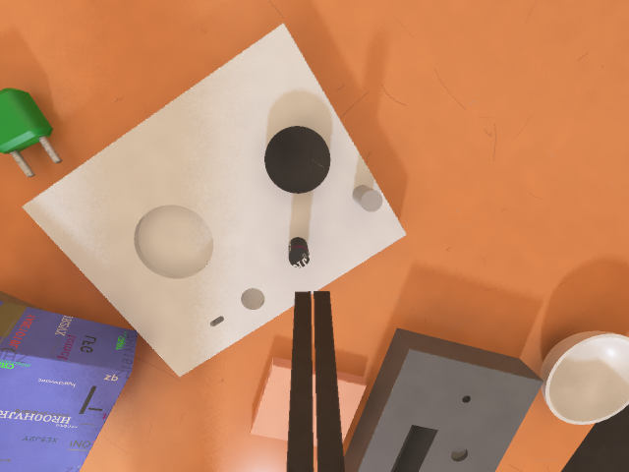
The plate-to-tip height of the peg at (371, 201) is 1.0 inches.
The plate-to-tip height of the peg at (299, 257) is 0.9 inches.
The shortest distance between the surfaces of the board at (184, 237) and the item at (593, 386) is 6.1 inches.
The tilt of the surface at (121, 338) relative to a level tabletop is 90°.
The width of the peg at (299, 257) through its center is 0.5 inches.
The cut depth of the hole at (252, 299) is 0.3 inches.
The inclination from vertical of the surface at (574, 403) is 36°.
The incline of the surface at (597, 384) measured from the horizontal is 44°.
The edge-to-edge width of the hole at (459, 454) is 0.5 inches.
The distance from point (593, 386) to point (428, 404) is 6.0 inches.
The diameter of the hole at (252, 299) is 0.6 inches.
